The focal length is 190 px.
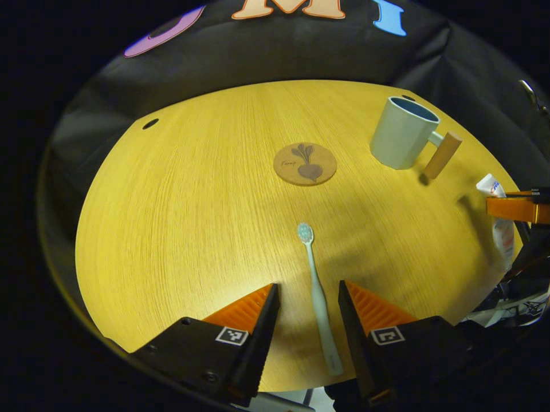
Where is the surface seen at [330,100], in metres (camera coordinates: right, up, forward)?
(0.112, 0.275, 0.341)

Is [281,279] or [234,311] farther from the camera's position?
[281,279]

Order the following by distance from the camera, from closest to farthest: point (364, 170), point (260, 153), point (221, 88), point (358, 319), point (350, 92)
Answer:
point (358, 319)
point (364, 170)
point (260, 153)
point (350, 92)
point (221, 88)

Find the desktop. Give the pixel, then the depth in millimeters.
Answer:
(184, 206), 207 millimeters

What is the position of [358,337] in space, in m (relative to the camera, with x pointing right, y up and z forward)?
(0.038, -0.077, 0.063)

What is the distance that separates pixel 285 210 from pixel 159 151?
0.289 meters

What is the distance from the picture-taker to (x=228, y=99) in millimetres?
400

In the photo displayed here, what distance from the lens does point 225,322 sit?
0.084 m

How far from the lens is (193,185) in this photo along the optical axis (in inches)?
8.82

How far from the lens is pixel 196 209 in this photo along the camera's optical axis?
0.663ft

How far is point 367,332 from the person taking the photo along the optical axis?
63 mm

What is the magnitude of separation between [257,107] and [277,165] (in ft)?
0.707

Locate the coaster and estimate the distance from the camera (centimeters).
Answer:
(305, 163), 22.1 centimeters

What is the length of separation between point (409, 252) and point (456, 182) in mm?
192

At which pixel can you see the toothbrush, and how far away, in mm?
(317,292), 136 mm

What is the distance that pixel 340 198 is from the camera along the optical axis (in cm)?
19.1

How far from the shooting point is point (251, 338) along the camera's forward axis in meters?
0.069

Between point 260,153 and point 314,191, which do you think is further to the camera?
point 260,153

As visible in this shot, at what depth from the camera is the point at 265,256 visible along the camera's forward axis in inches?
6.48

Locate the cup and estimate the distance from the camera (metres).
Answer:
[401,140], 0.168 metres

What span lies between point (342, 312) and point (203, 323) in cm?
9.8
